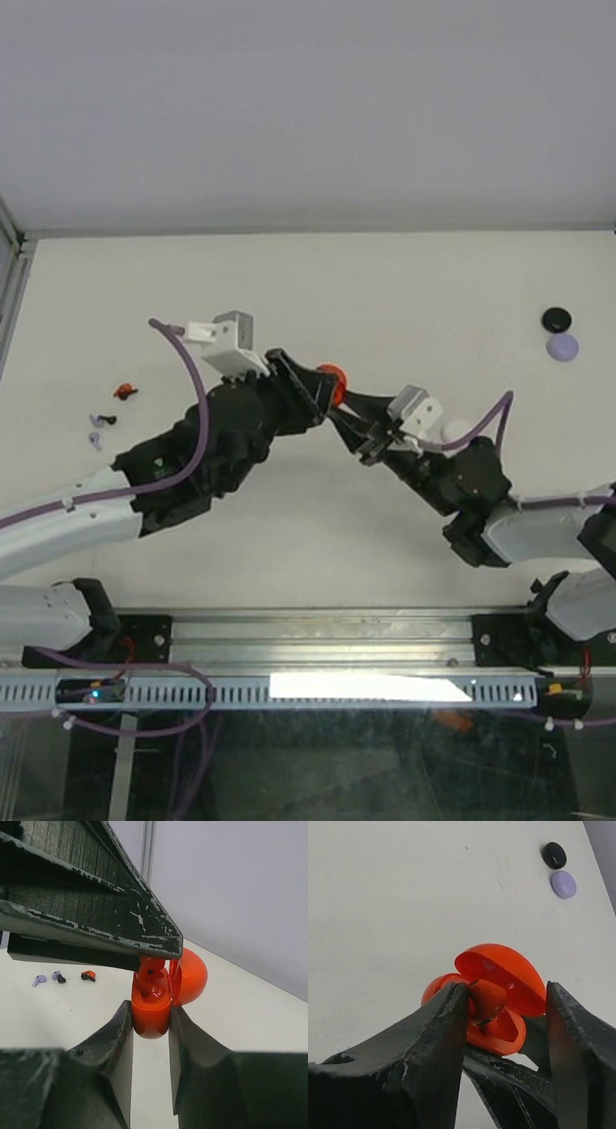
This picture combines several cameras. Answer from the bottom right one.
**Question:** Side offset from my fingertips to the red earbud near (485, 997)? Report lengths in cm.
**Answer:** left: 0.8 centimetres

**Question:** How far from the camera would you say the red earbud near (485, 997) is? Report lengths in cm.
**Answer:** around 15.1 centimetres

